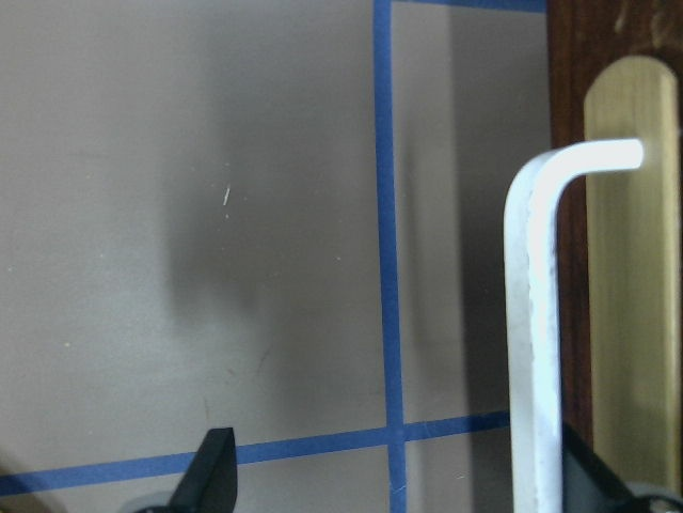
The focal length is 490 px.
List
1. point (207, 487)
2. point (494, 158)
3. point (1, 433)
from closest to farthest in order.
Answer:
point (207, 487) < point (1, 433) < point (494, 158)

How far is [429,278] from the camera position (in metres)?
0.277

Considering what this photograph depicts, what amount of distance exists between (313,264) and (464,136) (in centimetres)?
11.1

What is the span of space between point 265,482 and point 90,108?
20.7cm

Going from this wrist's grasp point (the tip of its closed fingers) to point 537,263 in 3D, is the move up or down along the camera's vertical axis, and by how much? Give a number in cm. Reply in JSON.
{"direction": "up", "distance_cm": 5.6}

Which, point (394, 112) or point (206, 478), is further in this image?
point (394, 112)

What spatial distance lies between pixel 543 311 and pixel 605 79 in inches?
2.97

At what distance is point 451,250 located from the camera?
11.00 inches

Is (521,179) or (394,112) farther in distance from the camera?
(394,112)

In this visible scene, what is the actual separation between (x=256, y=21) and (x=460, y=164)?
0.130m

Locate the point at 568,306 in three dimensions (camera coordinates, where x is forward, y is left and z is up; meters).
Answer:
(0.176, -0.079, -0.017)

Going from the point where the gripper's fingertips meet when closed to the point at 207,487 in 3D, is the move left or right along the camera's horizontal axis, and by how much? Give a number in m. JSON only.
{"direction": "left", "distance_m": 0.044}

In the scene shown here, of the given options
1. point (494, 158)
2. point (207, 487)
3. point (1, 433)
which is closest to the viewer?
point (207, 487)

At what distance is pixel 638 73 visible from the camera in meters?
0.136

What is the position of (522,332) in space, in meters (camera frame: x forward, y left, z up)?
(0.127, -0.046, -0.019)

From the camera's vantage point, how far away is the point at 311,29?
253mm

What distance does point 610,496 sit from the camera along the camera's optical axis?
109mm

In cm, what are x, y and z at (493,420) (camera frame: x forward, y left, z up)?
(29.2, -8.8, -9.6)

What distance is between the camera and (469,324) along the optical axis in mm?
285

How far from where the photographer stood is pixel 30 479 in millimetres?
236

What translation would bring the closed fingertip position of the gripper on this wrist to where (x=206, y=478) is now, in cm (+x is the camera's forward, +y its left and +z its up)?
(-4.3, 4.5, 0.5)

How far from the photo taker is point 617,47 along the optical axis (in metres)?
0.148

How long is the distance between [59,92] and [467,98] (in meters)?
0.207

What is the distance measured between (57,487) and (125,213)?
137 mm

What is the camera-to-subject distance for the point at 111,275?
23.9cm

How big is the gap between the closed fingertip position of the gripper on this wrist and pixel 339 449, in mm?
121
